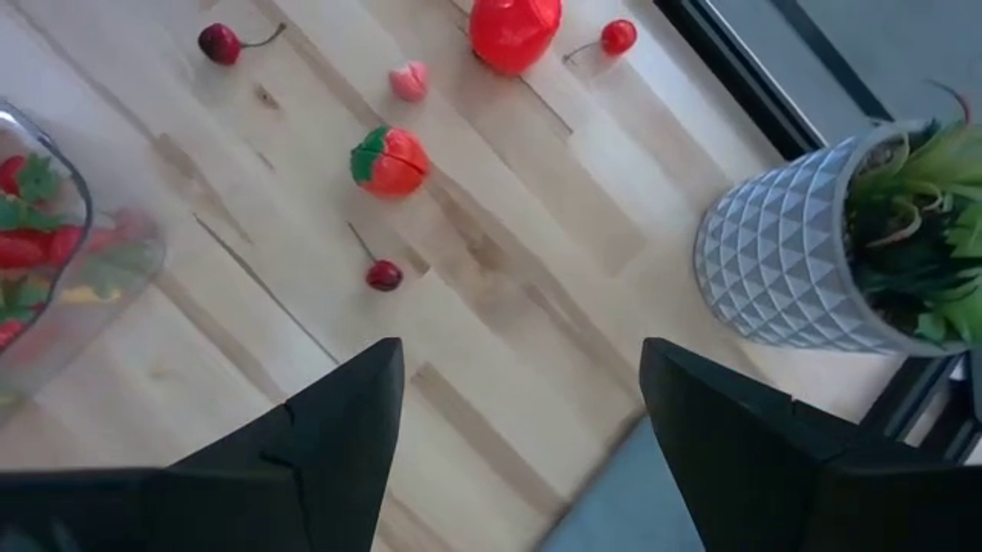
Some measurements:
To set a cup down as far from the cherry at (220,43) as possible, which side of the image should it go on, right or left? right
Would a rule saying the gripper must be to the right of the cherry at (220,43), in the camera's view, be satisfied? yes
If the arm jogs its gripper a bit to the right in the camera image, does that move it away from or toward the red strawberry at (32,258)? away from
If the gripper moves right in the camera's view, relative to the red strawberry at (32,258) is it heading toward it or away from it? away from it
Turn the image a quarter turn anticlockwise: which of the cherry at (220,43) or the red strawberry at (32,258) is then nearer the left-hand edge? the cherry
